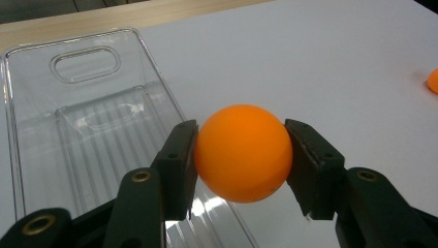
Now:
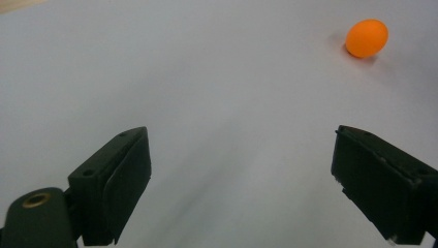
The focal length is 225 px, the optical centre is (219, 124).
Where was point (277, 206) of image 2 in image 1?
hidden
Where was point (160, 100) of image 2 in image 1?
[285, 94]
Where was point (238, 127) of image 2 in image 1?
[340, 124]
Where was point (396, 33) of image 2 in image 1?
out of view
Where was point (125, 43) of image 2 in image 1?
[258, 51]
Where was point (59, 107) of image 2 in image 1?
[220, 85]
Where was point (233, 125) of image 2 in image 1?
[337, 122]
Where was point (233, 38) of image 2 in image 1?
[335, 61]
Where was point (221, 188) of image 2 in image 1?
hidden
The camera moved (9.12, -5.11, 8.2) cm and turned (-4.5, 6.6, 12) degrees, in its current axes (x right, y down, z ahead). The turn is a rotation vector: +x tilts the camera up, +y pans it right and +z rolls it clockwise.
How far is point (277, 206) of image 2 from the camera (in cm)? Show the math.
Same point in image 1: hidden, so can't triangulate
Depth ≈ 16.6 cm
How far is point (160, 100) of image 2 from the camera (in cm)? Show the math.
Same point in image 1: (285, 94)
Lens distortion: small
With the camera's turn undone = (285, 94) rotated by (4.5, -6.6, -12) degrees = (249, 67)
Shift in x = 249 - 160 = 89 px
Pixels from centre = 249 - 219 = 30 px
Depth = (focal length × move right - pixels from centre × move ahead) / shift = (225 × 9.12 - 30 × 8.2) / 89 = (2052 - 246) / 89 = 1806 / 89 = 20.3 cm
